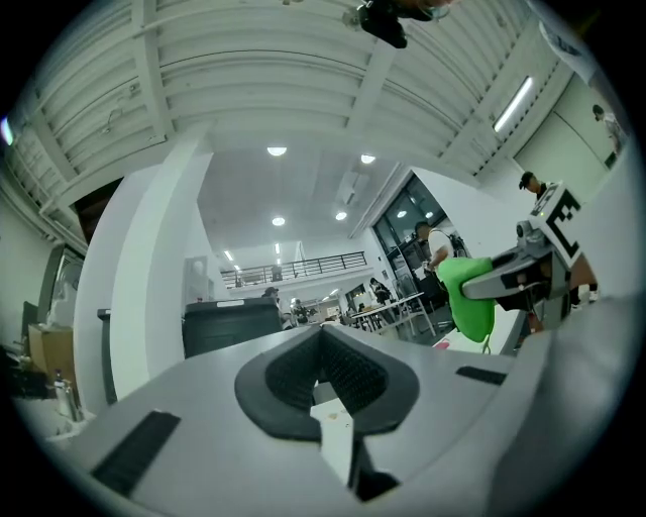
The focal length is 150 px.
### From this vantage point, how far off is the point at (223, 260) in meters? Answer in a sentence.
The image puts the point at (223, 260) at a depth of 5.60 metres.

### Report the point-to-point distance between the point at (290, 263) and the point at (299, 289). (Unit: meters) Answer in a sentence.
The estimated distance from the point at (299, 289) to the point at (290, 263) is 1.21 metres.

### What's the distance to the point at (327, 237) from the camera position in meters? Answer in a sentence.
As far as I can tell, the point at (327, 237) is 7.70 metres from the camera.

